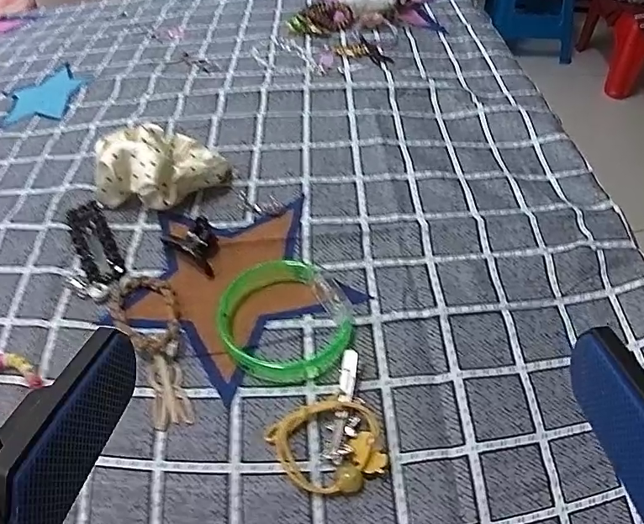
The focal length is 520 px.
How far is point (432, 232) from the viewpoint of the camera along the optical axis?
34.2 cm

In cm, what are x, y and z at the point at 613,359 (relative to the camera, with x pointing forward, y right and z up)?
(8.9, 5.6, -2.1)

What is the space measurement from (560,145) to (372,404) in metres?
0.28

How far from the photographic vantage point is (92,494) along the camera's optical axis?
23.0cm

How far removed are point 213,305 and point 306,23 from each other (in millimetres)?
378

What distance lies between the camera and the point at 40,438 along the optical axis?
0.07 meters

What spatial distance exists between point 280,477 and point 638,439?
7.79 inches

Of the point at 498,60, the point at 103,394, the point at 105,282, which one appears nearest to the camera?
the point at 103,394

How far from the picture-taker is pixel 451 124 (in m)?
0.43

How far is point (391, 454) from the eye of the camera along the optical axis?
0.25m

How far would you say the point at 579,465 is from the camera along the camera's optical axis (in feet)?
0.77

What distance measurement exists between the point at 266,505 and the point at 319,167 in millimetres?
252

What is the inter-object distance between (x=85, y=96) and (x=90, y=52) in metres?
0.11

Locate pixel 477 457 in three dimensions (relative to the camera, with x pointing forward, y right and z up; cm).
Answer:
(24.2, 7.7, -10.2)

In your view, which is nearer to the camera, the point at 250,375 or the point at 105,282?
the point at 250,375

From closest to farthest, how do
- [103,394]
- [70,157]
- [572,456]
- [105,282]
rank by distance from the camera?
1. [103,394]
2. [572,456]
3. [105,282]
4. [70,157]

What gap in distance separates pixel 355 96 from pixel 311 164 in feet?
0.35

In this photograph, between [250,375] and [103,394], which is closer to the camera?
[103,394]

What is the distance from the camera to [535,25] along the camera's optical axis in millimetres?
1546

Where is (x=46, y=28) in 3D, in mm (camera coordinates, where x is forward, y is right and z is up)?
(619, -408, 322)

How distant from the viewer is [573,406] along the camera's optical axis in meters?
0.26

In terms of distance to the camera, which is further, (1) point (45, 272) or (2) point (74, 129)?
(2) point (74, 129)

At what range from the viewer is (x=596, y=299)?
30.3 centimetres
